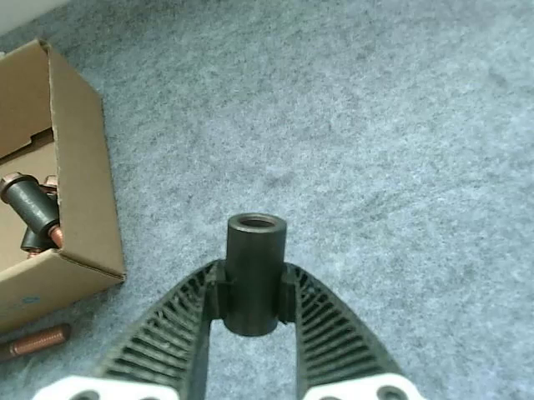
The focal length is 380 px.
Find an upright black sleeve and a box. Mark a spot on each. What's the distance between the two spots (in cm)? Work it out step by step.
Upright black sleeve: at (256, 241), depth ≈ 10.9 cm
Box: at (80, 167), depth ≈ 20.9 cm
Gap across the image ≈ 10.7 cm
Depth gap = 20.9 - 10.9 = 10.0 cm
Distance = sqrt(gap across the image^2 + depth gap^2) = sqrt(10.7^2 + 10.0^2) = 14.6 cm
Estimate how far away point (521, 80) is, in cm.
19.3
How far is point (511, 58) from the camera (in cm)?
19.9
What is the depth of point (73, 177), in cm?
19.8
